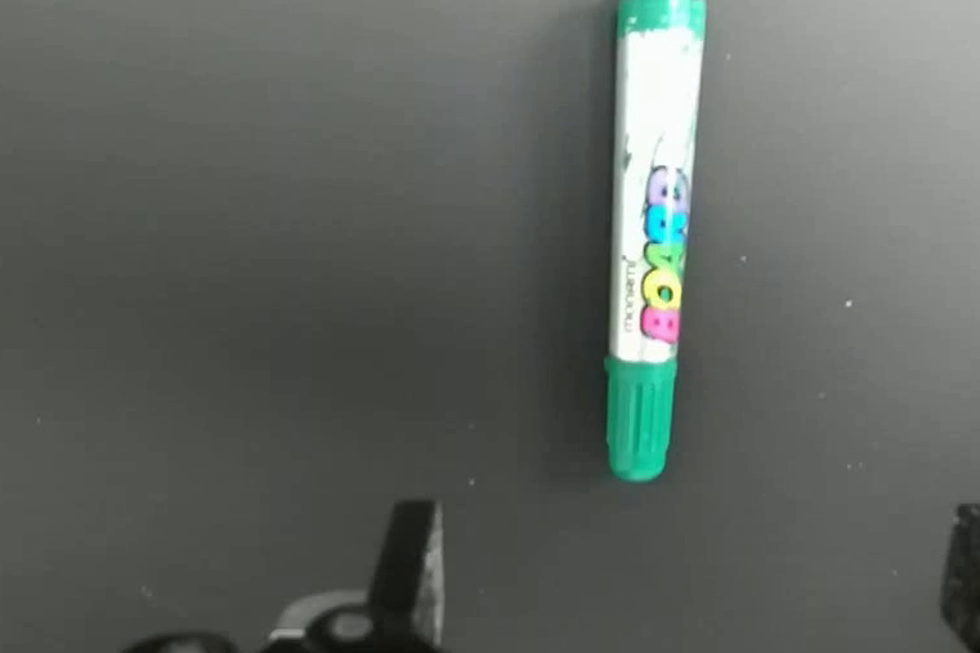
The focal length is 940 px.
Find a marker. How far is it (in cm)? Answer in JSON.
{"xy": [663, 13], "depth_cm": 20.4}
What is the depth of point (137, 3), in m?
0.224
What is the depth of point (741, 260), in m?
0.243
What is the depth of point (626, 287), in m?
0.224
